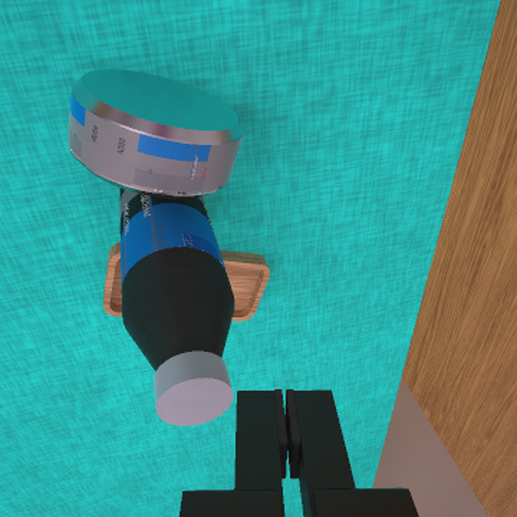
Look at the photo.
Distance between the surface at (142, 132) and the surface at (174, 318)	8 cm
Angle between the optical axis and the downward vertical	41°
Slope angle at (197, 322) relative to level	68°
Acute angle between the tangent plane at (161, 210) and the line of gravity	0°
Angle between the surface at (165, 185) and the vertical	87°
